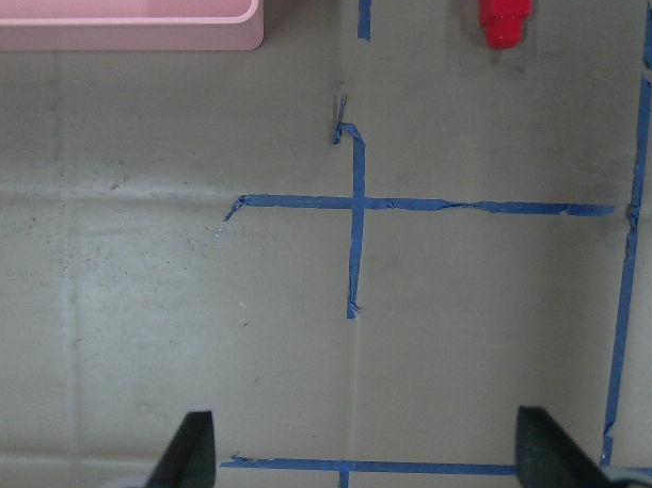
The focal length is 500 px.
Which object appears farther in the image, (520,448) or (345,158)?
(345,158)

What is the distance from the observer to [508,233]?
43.1cm

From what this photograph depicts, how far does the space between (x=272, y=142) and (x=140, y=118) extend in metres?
0.113

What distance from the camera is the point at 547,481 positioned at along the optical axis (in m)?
0.124

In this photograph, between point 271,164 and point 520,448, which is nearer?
point 520,448

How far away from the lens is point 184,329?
1.446 feet

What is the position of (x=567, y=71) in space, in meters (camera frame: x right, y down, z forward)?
(0.202, -0.145, 0.415)

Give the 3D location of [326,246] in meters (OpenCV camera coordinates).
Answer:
(0.000, 0.002, 0.432)

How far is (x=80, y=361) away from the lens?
0.444 metres

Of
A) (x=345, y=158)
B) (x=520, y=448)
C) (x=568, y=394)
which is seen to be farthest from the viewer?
(x=568, y=394)

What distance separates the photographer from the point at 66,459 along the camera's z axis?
0.456 meters

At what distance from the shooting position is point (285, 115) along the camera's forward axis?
1.371 feet

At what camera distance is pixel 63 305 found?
437 mm

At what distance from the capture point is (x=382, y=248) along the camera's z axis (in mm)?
433

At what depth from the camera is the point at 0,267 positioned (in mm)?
433

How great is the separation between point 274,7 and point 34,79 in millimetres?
210

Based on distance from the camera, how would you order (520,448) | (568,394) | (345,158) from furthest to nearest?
(568,394) → (345,158) → (520,448)

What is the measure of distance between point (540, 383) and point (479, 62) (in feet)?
0.943

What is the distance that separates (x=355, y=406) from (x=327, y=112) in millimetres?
262

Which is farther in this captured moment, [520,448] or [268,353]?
[268,353]

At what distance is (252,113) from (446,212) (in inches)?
7.32

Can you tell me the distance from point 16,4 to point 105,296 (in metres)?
0.253

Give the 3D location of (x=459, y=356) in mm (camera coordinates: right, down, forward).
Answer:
(119, 101, 445)
